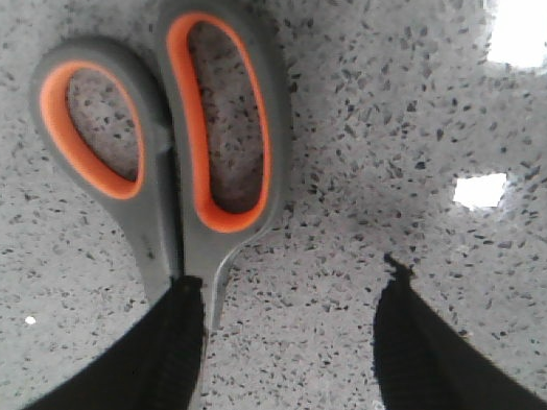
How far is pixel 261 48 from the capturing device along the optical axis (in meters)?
0.14

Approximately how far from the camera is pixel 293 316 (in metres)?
0.18

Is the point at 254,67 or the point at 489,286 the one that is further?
the point at 489,286

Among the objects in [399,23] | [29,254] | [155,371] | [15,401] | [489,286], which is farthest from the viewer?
[15,401]

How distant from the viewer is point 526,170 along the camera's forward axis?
143 millimetres

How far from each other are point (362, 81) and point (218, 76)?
44 mm

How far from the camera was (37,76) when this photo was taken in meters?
0.16

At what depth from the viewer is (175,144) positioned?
6.27 inches

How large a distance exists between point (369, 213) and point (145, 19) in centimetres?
9.0

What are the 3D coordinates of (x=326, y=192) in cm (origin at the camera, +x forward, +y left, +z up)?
(16.1, -1.7, 0.4)

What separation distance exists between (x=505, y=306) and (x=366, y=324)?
4.4 cm

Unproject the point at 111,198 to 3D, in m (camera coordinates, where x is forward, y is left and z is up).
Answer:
(0.169, 0.052, 0.002)

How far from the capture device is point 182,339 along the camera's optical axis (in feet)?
0.31

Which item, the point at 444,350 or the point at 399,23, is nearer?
the point at 444,350

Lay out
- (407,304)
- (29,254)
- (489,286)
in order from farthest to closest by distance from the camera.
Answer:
(29,254) → (489,286) → (407,304)

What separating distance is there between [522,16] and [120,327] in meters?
0.17

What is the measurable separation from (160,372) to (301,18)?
10.1 cm

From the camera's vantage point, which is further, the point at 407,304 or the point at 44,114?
the point at 44,114

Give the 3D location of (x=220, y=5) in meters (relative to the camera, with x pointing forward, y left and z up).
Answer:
(0.136, 0.014, 0.053)

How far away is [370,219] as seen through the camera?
0.16 m

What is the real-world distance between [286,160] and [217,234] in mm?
33

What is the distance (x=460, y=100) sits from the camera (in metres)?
0.14

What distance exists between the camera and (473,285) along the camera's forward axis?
161mm
